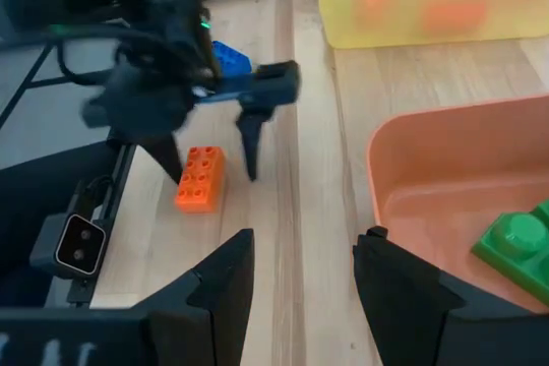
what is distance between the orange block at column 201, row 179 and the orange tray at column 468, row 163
About 8.7in.
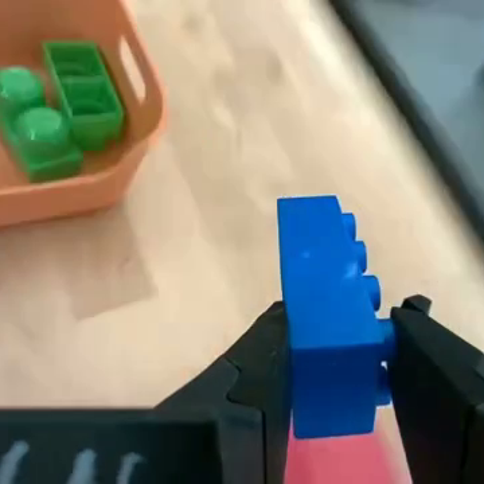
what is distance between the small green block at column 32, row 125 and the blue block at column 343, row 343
About 9.1in.
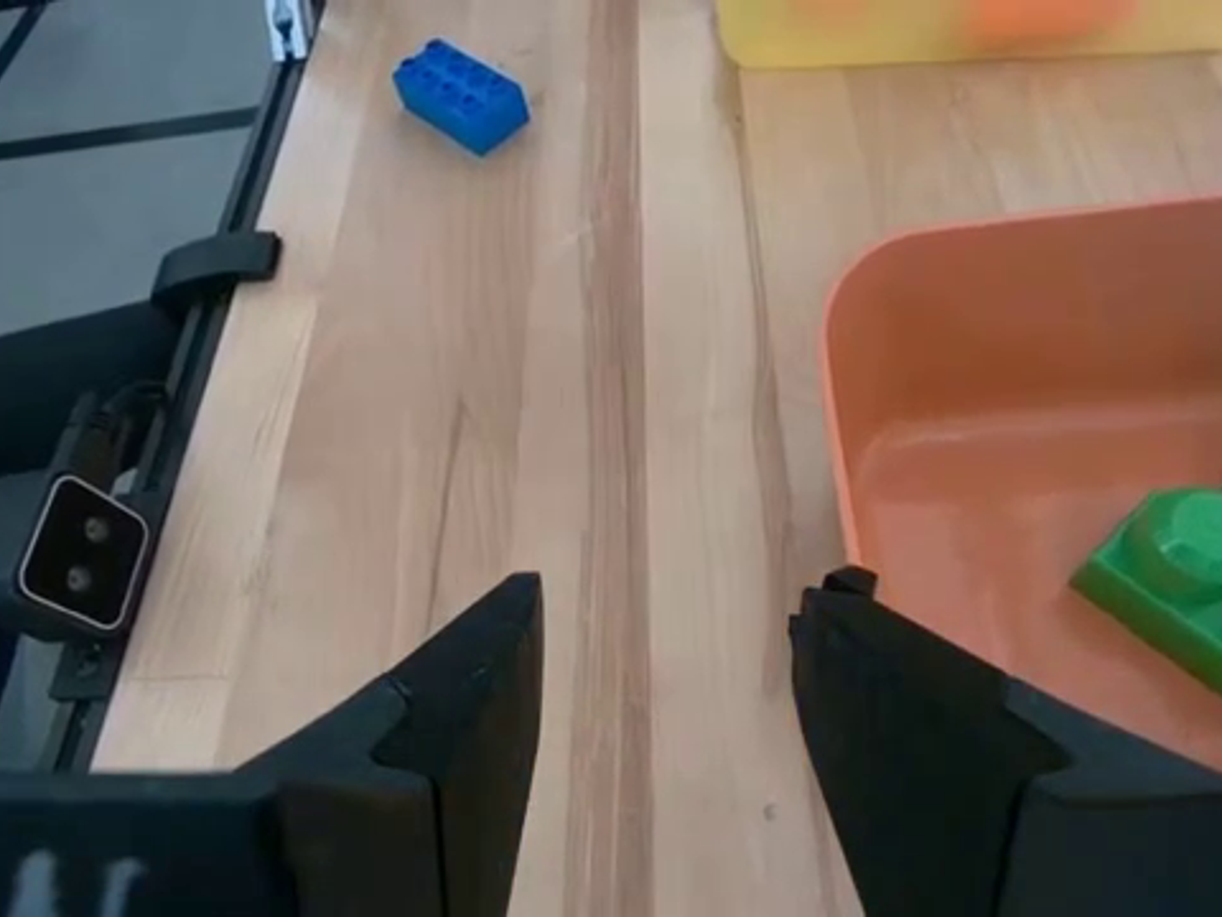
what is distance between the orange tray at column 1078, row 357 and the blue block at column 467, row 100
About 10.8in.
